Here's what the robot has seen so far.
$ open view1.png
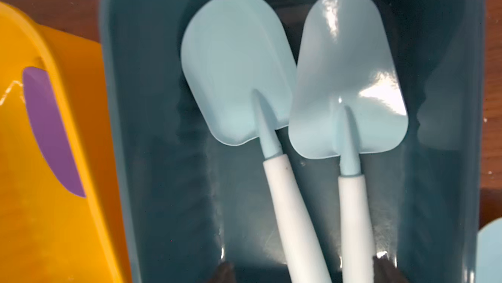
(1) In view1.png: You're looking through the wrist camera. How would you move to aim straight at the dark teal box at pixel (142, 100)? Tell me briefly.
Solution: 3.4 inches left and 1.5 inches up, then it's aligned.
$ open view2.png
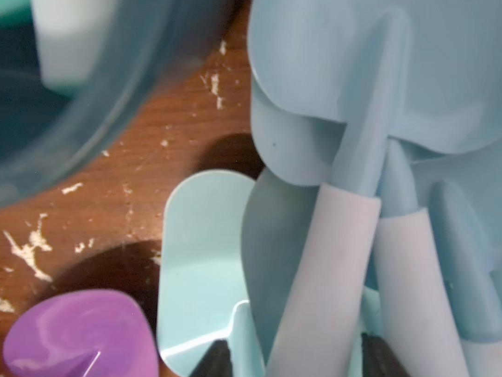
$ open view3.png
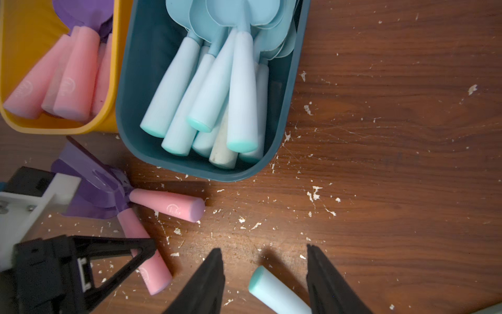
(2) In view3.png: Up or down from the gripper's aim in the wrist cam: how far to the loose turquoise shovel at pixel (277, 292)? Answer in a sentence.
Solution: Offset is 4.5 inches down.
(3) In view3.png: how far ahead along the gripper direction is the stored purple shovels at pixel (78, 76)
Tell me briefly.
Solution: 6.6 inches forward.
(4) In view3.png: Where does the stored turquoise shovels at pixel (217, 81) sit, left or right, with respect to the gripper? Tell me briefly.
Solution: Left, no doubt.
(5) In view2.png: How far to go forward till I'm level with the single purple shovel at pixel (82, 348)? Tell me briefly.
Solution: 1.5 inches.
